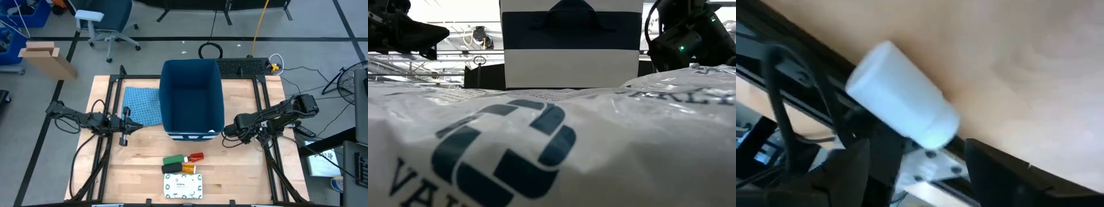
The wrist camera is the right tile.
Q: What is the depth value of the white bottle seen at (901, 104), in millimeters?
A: Roughly 125 mm.
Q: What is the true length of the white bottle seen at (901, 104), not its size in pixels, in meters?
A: Looks like 0.077 m.
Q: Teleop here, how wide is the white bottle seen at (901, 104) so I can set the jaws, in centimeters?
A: About 4.0 cm, judging by the image.
